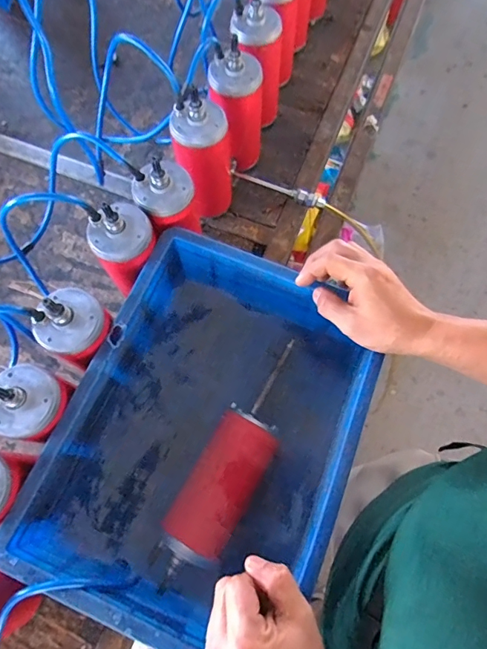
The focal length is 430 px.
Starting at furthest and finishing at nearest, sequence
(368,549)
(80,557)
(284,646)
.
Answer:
1. (80,557)
2. (368,549)
3. (284,646)

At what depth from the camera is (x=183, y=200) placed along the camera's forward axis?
1.685ft

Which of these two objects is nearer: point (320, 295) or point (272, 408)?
point (320, 295)

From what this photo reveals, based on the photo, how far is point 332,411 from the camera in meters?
0.574

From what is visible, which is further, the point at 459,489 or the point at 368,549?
the point at 368,549

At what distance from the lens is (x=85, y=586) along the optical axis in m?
0.398

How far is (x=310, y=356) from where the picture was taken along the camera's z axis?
59.8cm

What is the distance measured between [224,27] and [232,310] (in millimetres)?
405

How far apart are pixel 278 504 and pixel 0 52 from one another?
92.9cm

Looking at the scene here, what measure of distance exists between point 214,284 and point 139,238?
0.446 ft

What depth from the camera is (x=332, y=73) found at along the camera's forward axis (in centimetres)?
80.1

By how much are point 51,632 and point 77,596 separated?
0.178m

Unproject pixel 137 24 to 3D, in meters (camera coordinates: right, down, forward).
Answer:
(-0.209, -0.591, 0.842)

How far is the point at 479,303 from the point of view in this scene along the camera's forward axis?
1.465 metres

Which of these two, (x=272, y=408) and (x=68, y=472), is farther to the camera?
(x=272, y=408)

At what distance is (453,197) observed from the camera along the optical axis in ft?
5.228

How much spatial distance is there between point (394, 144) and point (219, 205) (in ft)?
4.090

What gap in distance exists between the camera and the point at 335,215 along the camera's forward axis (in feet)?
2.269

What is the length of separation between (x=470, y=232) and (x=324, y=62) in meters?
1.002

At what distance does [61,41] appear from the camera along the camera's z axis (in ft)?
2.793

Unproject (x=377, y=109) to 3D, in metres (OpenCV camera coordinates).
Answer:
(0.244, -0.391, 0.777)

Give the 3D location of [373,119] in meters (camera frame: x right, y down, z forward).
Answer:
(0.231, -0.366, 0.761)

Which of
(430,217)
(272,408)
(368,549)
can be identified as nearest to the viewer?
(368,549)
